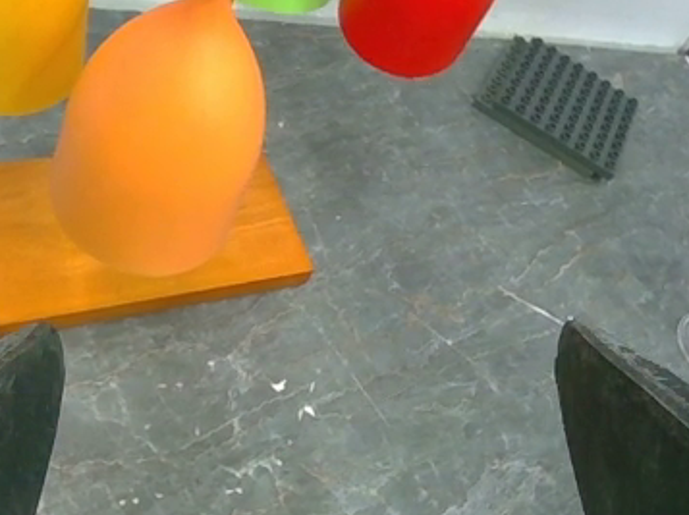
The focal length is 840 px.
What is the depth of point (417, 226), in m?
0.666
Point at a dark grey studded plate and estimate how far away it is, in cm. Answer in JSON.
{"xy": [560, 105], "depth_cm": 79.9}
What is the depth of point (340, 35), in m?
0.770
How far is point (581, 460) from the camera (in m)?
0.135
